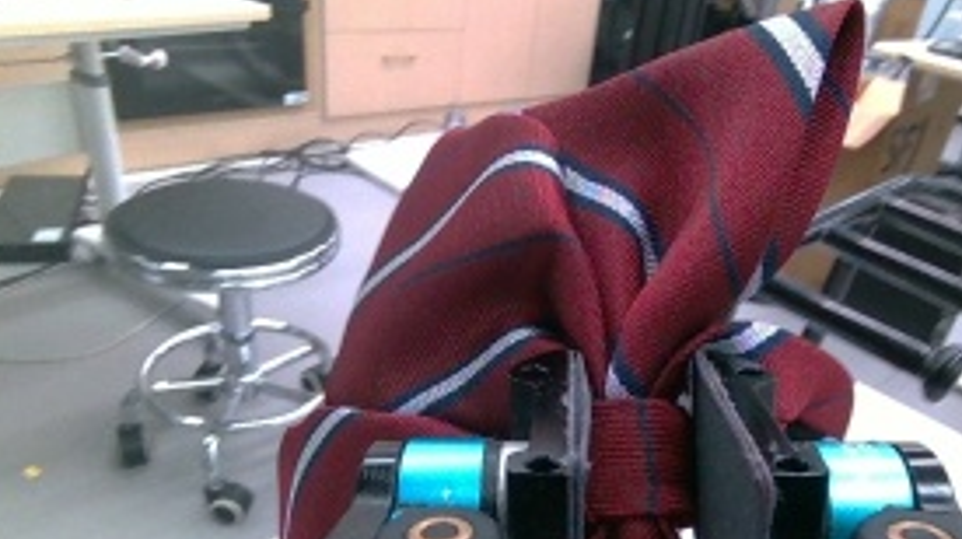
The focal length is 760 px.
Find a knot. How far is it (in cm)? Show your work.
Pixel: (641, 474)
Edges: (640, 514), (645, 399)
Apparent size = sqrt((645 - 640)**2 + (514 - 399)**2) = 115 px
Physical size ~ 1.6 cm
Distance = focal length * physical size / apparent size = 760 * 1.6 / 115 = 10.6 cm
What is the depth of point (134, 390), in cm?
122.9
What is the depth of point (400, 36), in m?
2.60
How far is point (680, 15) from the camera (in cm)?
284.2
